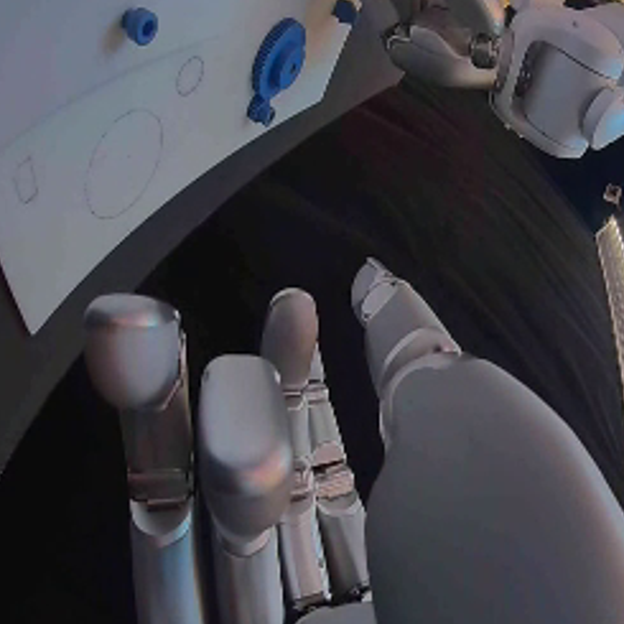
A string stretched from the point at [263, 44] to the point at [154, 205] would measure 0.13 m.
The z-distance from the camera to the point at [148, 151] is 0.22 m.
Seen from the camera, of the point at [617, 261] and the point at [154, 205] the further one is the point at [617, 261].
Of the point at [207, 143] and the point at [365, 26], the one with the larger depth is the point at [365, 26].
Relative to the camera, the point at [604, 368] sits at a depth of 1.26 m.
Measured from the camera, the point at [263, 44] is 0.26 m away.
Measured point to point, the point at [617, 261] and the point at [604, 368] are 1.00 m apart.
